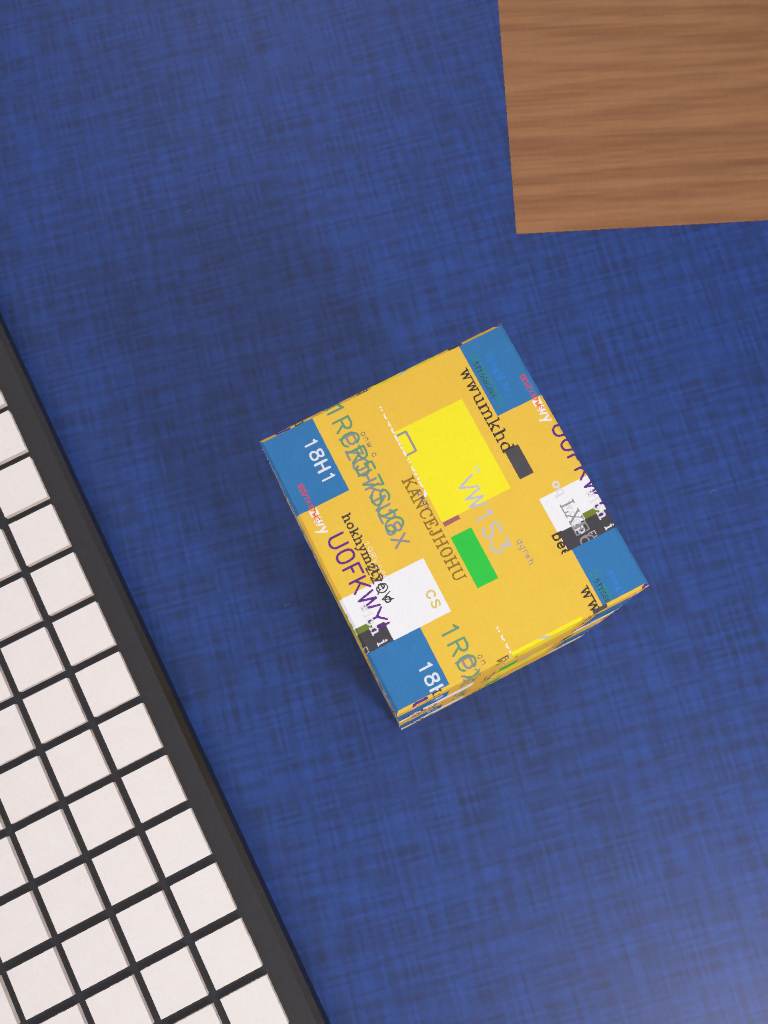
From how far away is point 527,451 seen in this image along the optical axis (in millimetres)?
287

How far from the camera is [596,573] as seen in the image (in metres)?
0.279

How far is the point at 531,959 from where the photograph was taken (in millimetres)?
375

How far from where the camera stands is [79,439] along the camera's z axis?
16.41 inches

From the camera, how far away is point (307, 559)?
40.5cm

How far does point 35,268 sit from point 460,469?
225mm

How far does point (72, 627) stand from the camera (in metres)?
0.385

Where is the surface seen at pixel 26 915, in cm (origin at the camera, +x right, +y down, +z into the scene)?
(-11.4, 12.9, 36.5)

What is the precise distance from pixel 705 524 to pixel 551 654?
0.072m

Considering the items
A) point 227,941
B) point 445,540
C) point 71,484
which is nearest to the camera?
point 445,540

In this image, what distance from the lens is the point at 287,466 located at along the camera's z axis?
0.942ft

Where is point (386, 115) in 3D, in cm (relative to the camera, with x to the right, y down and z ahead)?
(0.1, -15.3, 44.2)

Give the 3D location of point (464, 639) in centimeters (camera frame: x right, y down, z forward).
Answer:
(1.9, 3.1, 27.7)

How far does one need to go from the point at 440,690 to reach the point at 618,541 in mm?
57

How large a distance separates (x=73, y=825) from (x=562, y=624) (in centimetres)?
19.0

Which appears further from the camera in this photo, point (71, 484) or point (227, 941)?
point (71, 484)

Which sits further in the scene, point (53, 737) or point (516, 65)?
point (516, 65)

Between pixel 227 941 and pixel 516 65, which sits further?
pixel 516 65

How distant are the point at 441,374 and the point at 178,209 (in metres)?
0.189

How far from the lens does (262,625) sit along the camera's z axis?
0.401 metres

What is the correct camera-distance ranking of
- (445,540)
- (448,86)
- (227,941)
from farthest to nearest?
(448,86)
(227,941)
(445,540)

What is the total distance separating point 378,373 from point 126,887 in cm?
19.6

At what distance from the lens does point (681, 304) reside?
16.64 inches
